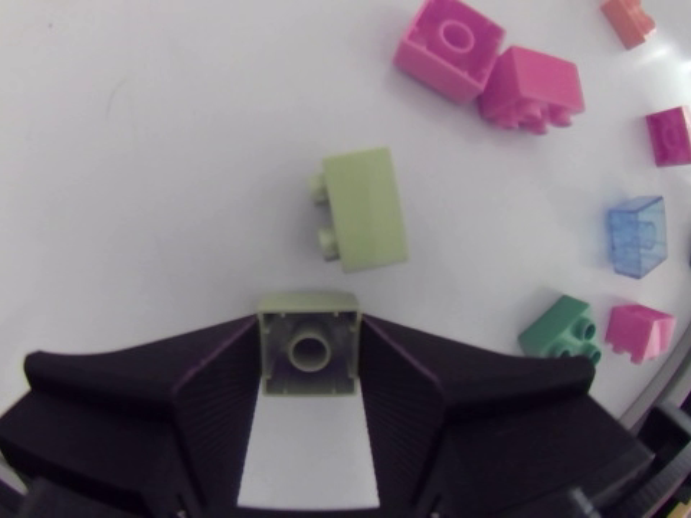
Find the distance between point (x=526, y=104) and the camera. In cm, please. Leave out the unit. 8.8
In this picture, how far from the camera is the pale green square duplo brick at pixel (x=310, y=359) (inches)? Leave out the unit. 3.8
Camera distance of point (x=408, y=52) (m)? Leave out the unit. 0.092
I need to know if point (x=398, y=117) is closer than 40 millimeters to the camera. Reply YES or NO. NO
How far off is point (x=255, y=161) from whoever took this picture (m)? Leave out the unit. 0.111
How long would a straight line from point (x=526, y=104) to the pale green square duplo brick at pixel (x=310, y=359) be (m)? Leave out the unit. 0.107
